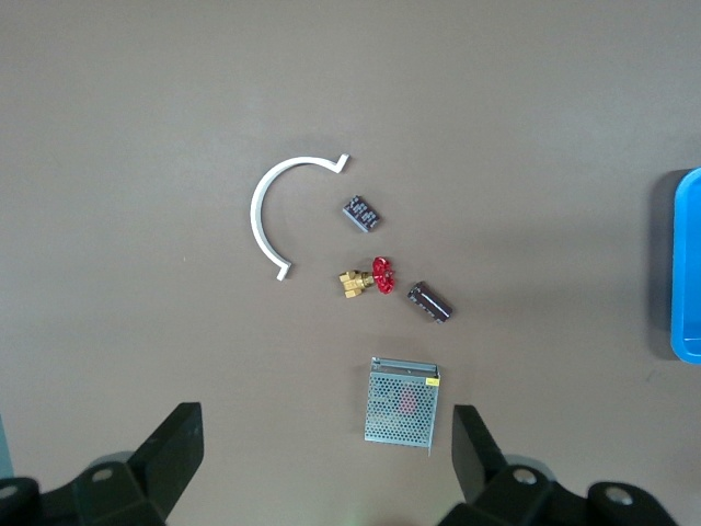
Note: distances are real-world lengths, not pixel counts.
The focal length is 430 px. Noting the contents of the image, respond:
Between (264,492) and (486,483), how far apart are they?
2.268 feet

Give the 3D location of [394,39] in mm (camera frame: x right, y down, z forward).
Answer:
(54, -303, 562)

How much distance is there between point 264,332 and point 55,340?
35.0 centimetres

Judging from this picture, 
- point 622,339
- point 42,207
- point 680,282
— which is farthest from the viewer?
point 42,207

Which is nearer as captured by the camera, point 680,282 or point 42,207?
point 680,282

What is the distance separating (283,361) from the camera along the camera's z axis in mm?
656

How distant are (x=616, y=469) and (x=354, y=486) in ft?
1.319

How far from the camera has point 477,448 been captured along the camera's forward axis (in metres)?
0.120

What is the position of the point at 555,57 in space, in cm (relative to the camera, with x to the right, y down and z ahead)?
(26.3, -27.4, 54.8)

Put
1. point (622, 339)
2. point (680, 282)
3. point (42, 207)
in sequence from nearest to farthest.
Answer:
point (680, 282)
point (622, 339)
point (42, 207)

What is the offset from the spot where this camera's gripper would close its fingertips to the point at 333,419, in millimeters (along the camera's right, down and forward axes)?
(-22, 176, 501)

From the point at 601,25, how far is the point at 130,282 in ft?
2.461

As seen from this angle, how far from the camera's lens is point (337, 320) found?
637 mm

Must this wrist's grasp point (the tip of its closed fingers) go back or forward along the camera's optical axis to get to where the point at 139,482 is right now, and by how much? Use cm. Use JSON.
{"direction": "back", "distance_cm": 5.4}

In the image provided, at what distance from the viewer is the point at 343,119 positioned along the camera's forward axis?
585mm

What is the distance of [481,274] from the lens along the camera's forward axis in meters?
0.606

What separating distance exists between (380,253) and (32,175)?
0.541 metres

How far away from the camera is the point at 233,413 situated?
2.228ft

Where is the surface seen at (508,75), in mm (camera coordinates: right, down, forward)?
(204, -254, 557)

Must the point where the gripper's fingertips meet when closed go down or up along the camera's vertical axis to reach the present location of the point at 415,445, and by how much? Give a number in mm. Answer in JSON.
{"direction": "down", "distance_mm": 203}

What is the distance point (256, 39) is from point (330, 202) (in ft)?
0.792

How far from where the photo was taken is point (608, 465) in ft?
2.092

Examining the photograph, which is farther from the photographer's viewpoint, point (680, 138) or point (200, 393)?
point (200, 393)

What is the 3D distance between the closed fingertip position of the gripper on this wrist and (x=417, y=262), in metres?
0.463

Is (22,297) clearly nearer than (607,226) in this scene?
No

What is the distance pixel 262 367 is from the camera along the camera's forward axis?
66.1cm

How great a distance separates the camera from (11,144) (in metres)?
0.633
